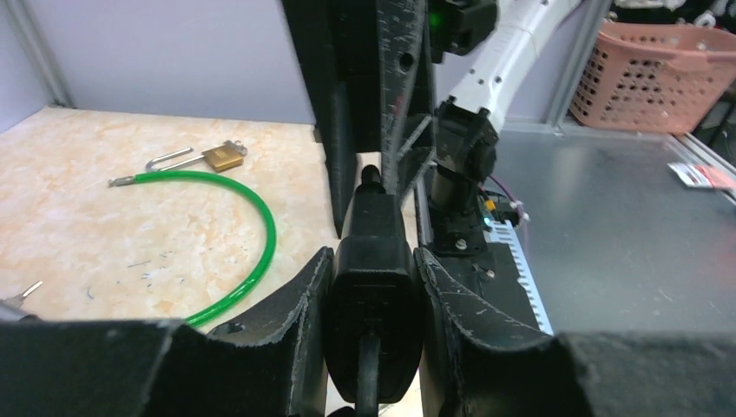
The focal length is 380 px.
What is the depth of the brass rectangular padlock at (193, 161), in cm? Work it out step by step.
Real span: about 15.3 cm
Opposite edges: (146, 170), (246, 152)
Span in the image = sqrt((246 - 146)^2 + (170 - 152)^2) = 102 px
Distance = focal length * real span / span in the image = 380 * 15.3 / 102 = 57.0 cm
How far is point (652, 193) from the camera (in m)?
0.601
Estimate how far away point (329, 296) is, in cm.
10.3
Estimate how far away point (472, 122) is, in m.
0.429
